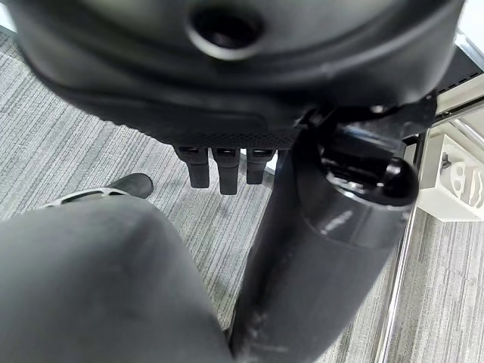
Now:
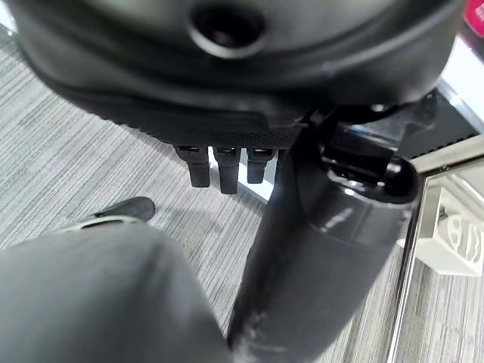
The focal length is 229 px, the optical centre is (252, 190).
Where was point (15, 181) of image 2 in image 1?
[10, 169]
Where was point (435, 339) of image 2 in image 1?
[438, 282]
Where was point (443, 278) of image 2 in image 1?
[446, 225]
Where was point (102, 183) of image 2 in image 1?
[96, 163]
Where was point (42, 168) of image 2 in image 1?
[34, 154]
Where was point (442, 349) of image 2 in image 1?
[445, 292]
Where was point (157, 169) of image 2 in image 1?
[148, 143]
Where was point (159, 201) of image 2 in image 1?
[156, 176]
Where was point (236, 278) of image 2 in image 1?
[241, 243]
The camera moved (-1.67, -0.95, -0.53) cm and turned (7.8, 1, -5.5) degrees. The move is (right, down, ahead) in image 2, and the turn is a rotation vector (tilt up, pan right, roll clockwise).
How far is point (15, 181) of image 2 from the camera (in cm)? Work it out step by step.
Same point in image 1: (10, 169)
Lens distortion: small
Without the rotation = (10, 169) rotated by (-7.8, -1, 5.5) degrees = (6, 177)
Disparity in x = 6 - 15 = -9 px, too small to triangulate
Depth by eye ≈ 49.8 cm
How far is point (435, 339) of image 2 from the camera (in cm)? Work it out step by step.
Same point in image 1: (438, 282)
Lens distortion: small
Without the rotation = (438, 282) rotated by (-7.8, -1, 5.5) degrees = (433, 338)
Disparity in x = 433 - 435 = -2 px, too small to triangulate
Depth by eye ≈ 80.4 cm
